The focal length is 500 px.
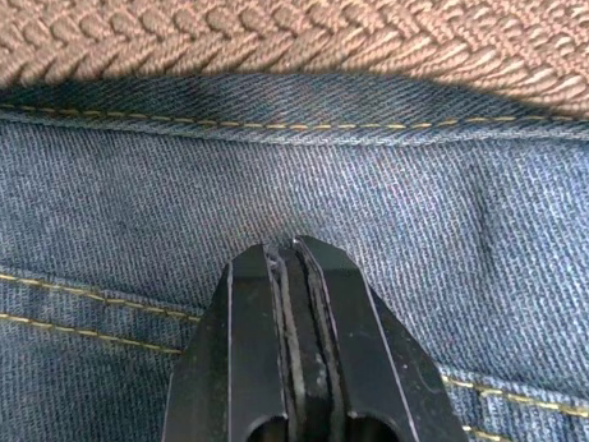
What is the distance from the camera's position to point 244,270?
0.076m

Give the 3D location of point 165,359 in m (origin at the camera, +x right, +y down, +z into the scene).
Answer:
(-0.024, 0.026, 0.092)

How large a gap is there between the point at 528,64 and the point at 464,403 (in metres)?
0.058

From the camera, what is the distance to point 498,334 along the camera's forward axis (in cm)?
9.1

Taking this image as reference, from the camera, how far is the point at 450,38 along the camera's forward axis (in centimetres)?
8.2

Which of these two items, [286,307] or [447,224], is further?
[447,224]

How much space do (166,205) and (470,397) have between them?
6.6cm

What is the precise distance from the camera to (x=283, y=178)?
102 mm

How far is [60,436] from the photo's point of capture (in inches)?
3.46

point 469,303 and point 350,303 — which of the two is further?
point 469,303

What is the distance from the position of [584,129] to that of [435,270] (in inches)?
1.48

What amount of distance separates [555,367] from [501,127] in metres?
0.044

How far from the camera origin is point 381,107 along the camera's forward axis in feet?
0.327

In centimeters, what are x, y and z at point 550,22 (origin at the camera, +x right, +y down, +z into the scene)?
(4.3, -3.4, 8.7)

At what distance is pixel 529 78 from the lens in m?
0.083

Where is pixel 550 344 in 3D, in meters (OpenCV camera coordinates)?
(0.043, 0.021, 0.089)

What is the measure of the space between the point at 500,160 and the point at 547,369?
3.8cm

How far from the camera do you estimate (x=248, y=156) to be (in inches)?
4.01

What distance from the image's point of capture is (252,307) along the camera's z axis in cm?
7.0

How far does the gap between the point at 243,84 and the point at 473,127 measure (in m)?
0.045
